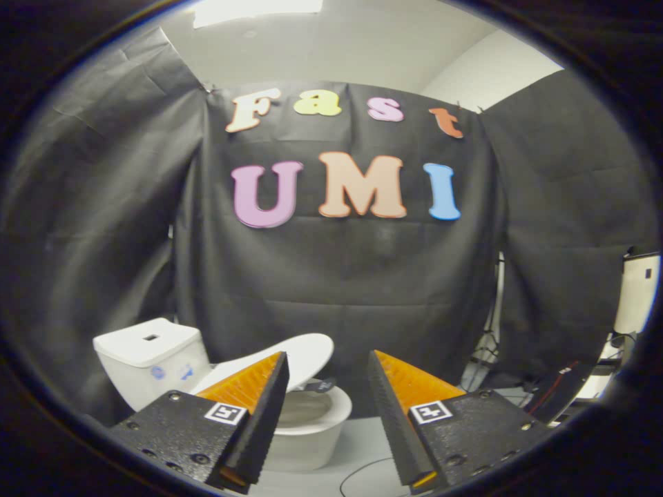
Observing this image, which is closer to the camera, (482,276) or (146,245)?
(146,245)

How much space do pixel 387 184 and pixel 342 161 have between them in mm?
213

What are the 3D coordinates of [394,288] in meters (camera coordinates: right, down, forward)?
(0.240, 0.178, 0.821)

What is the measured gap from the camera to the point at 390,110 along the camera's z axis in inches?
36.02

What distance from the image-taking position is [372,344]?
31.13 inches

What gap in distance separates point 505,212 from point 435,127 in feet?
2.12

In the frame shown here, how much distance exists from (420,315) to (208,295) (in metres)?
0.86

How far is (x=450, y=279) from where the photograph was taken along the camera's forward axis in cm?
83.0

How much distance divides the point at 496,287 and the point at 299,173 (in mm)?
1144

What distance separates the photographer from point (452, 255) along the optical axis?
2.763 ft

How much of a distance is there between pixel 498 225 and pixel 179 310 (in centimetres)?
157.4

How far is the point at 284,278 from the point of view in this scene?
79.8 centimetres

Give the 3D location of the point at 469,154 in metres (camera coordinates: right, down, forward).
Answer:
(0.741, -0.589, 0.930)

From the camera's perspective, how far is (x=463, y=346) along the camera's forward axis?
831 millimetres

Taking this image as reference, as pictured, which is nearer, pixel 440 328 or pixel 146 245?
pixel 146 245

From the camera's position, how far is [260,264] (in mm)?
798

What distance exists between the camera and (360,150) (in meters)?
0.87

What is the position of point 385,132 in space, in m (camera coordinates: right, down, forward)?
(0.252, -0.634, 0.894)

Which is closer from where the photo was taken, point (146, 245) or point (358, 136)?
point (146, 245)

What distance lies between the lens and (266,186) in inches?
32.75

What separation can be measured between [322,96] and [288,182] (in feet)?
2.06
